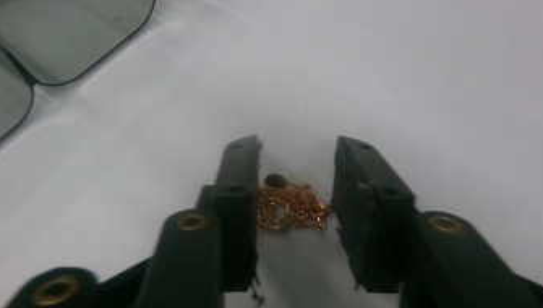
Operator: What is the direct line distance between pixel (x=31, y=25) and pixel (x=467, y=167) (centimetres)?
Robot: About 18.0 centimetres apart.
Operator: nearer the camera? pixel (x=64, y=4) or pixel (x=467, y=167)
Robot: Should be pixel (x=467, y=167).
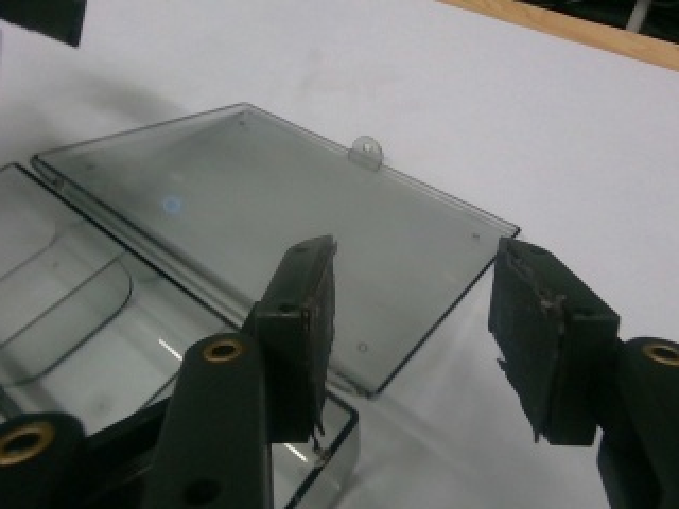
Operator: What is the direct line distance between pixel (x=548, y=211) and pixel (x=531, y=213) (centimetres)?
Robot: About 0.9 centimetres apart.
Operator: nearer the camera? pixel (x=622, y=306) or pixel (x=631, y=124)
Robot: Should be pixel (x=622, y=306).
